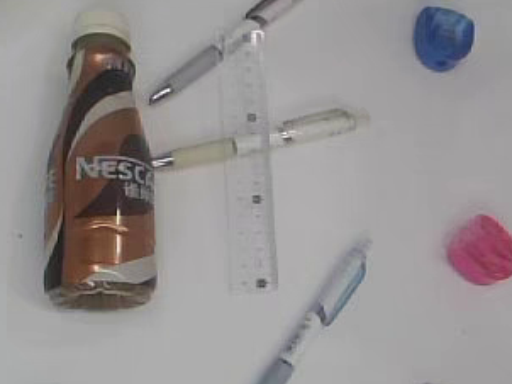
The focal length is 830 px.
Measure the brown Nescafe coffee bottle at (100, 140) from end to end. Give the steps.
Actual size ≈ 16.3 cm
Edges: (100, 11), (100, 308)
Size in the image = 308 − 11 = 297 px
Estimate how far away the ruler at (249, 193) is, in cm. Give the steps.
Actual size ≈ 16.2 cm
Edges: (241, 33), (254, 293)
Size in the image = √((254 − 241)² + (293 − 33)²) = 260 px
Distance = focal length × actual size / size in the image = 830 × 16.2 / 260 = 51.7 cm
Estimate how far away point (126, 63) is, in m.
0.458
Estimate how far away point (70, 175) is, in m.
0.420
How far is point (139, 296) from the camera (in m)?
0.418
